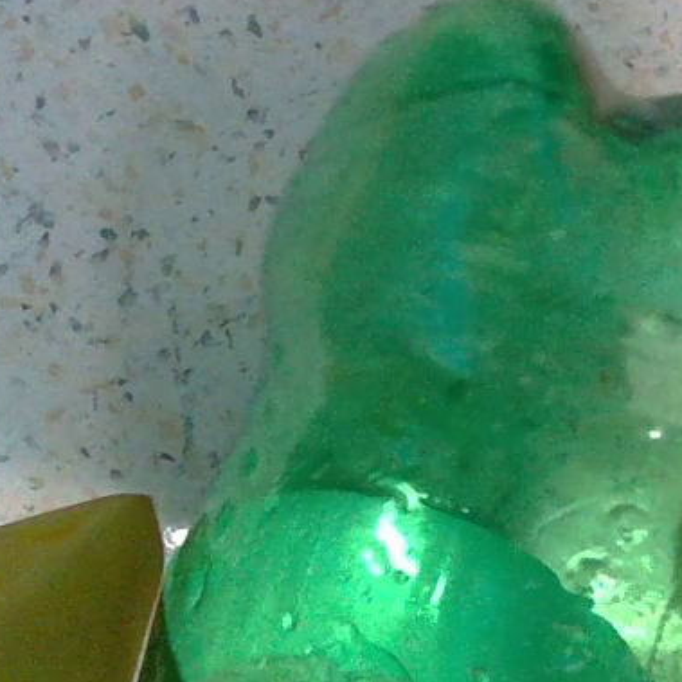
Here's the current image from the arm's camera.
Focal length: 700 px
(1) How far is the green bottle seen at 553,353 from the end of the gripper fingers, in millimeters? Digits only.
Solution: 37
